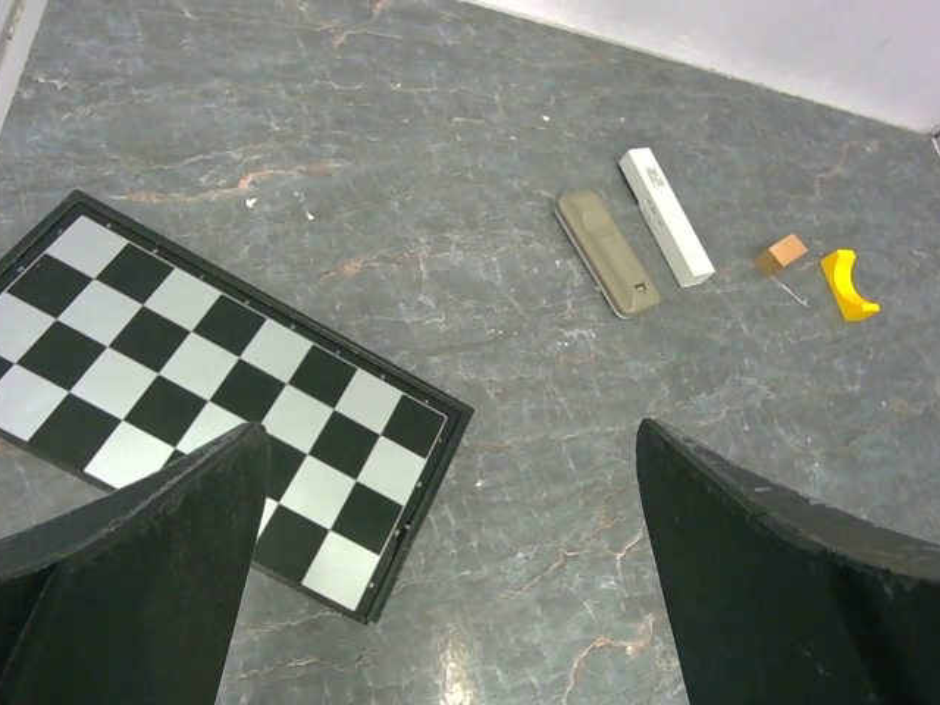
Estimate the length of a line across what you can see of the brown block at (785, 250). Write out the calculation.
Physical span ≈ 5.3 cm
Opposite edges: (760, 268), (800, 241)
Span in the image = √((800 - 760)² + (268 - 241)²) = 48 px
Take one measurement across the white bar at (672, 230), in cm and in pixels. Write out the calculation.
Physical span ≈ 15.5 cm
Opposite edges: (629, 150), (700, 282)
Span in the image = √((700 - 629)² + (282 - 150)²) = 150 px
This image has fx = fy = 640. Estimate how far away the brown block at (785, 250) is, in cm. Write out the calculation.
Distance = focal length × physical span / span in the image = 640 × 5.3 / 48 = 70.7 cm
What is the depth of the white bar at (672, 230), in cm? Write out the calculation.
Distance = focal length × physical span / span in the image = 640 × 15.5 / 150 = 66.1 cm
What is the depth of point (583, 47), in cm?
73.5
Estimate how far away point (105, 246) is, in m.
0.421
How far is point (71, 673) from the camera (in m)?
0.072
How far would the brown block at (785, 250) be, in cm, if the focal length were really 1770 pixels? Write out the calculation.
Distance = focal length × physical span / span in the image = 1770 × 5.3 / 48 = 195.4 cm
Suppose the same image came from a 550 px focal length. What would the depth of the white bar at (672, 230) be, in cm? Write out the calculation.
Distance = focal length × physical span / span in the image = 550 × 15.5 / 150 = 56.8 cm
